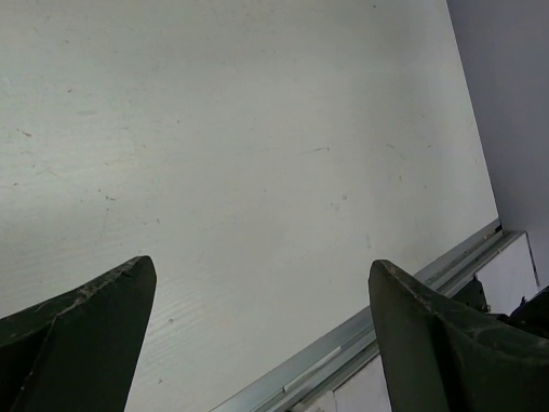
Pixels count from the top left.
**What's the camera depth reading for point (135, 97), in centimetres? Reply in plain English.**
About 28.1 centimeters from the camera.

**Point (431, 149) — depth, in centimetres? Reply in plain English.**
Looks like 52.5 centimeters.

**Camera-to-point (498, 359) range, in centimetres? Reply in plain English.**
Close to 6.3 centimeters.

